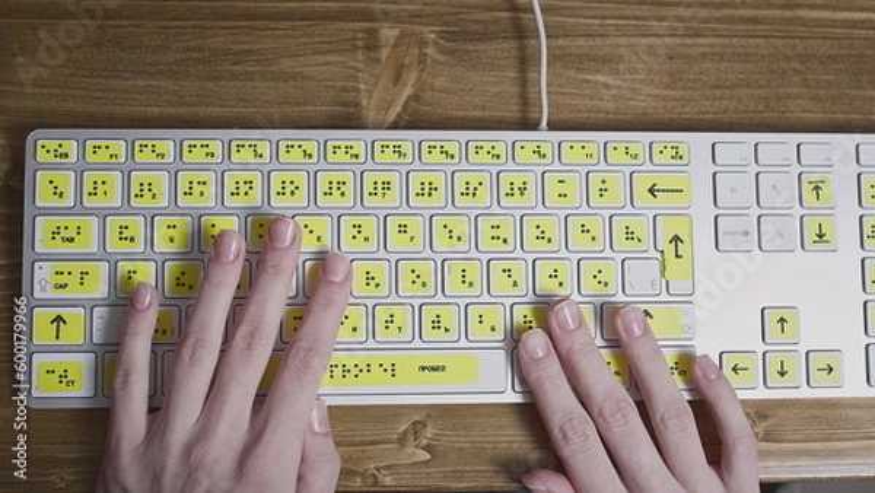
Operator: the yellow key at <677, 253>, width
I need it in centimetres.
Robot: 1.3
Operator: Measure the yellow key at <677, 253> for me, longest side. I need it in centimetres.
Robot: 3.4
Operator: What's the z-distance of the spacebar from the camera, in centimetres?
Robot: 54.2
